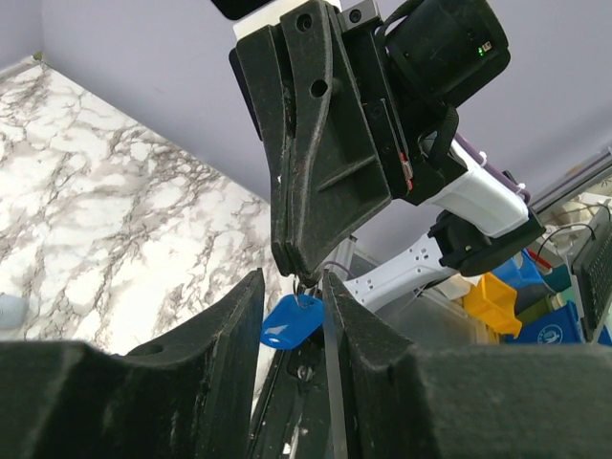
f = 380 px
Measured from the camera, is pixel (x=292, y=99) farther than pixel (x=234, y=190)? Write 1 for yes and 0 for no.
0

When you look at this photo, can you tell me which of the two, pixel (x=461, y=209) or pixel (x=184, y=86), is positioned farther away from the camera that took it?
pixel (x=184, y=86)

Calculate the distance from pixel (x=184, y=86) to pixel (x=461, y=209). Measure in inches.
25.2

does pixel (x=493, y=185) exceed 11 inches in distance from the camera
Write 1 for yes and 0 for no.
1

How much distance lies between pixel (x=241, y=256) and pixel (x=292, y=99), point to point (inches)?
24.6

From the camera, how far is pixel (x=149, y=234) (inches)?
27.5

